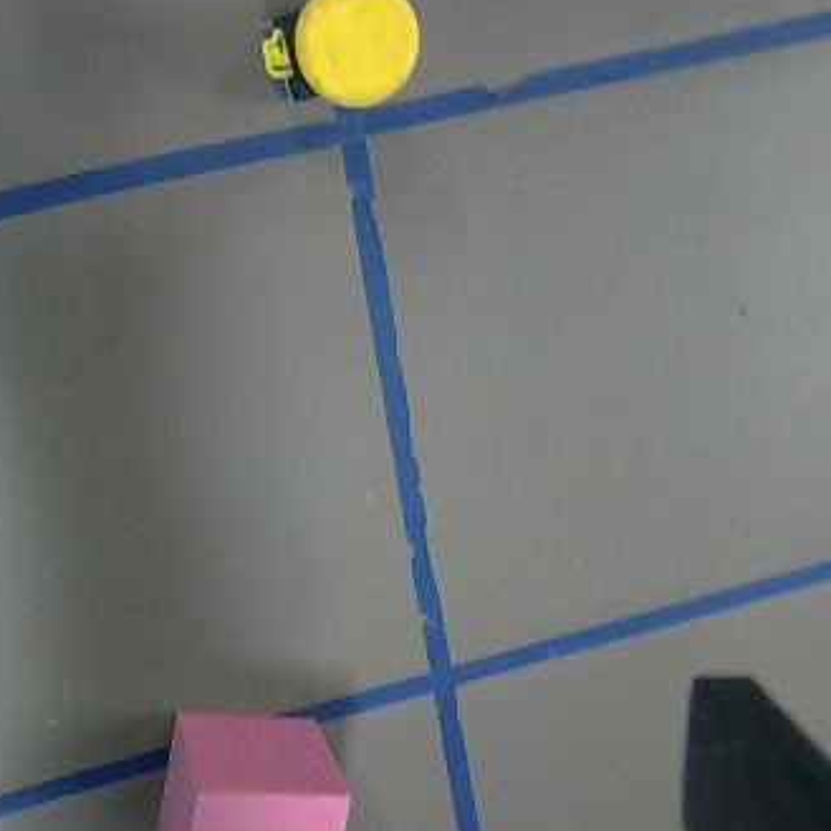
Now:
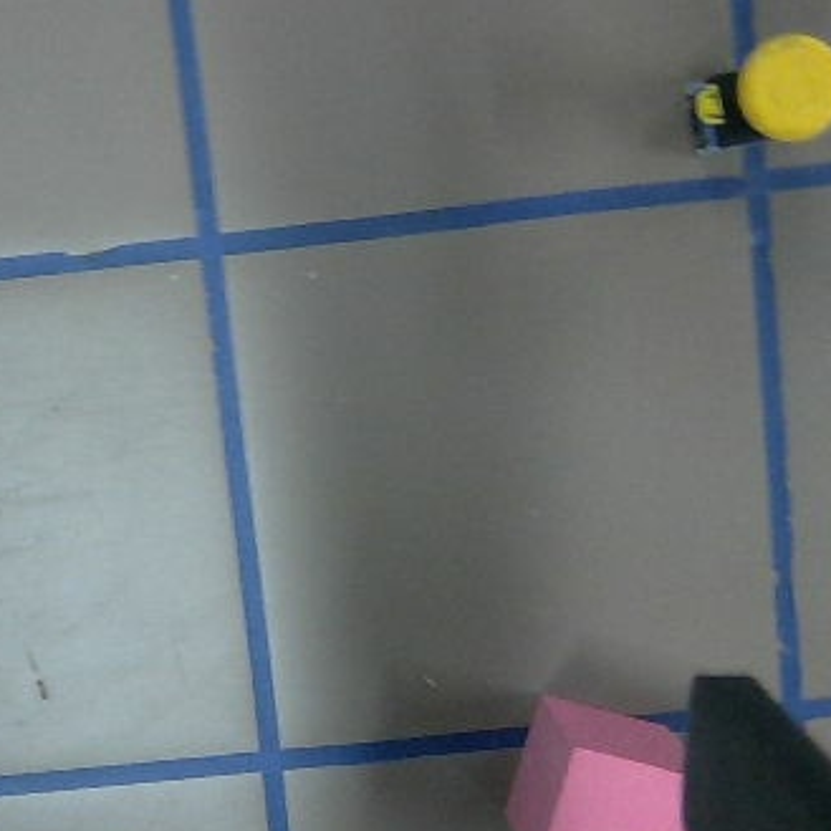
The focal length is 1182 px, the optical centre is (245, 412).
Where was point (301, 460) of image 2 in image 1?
out of view
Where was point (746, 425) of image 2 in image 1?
[365, 400]
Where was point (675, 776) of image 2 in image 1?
[314, 805]
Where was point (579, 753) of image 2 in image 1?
[210, 803]
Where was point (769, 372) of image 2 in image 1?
[384, 340]
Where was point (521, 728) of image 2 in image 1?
[159, 751]
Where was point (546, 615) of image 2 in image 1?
[174, 632]
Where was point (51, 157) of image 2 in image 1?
out of view
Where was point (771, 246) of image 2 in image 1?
[373, 199]
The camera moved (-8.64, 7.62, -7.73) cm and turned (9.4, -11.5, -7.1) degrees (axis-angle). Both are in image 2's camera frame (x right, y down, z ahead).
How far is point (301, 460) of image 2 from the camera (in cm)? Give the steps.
Match in image 1: out of view, so can't triangulate
Depth ≈ 52.8 cm
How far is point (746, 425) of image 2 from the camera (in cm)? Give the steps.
Match in image 1: (365, 400)
Lens distortion: small
Corrected for the turn = (365, 400) rotated by (-9.4, 11.5, 7.1) degrees = (604, 630)
Parallax in y = 630 - 425 = 205 px
Pixels from centre = 630 - 412 = 218 px
Depth = (focal length × move down - pixels from centre × move ahead) / parallax = (1182 × 7.62 - 218 × (-7.73)) / 205 = (9006.84 - (-1685.14)) / 205 = 10691.98 / 205 = 52.2 cm
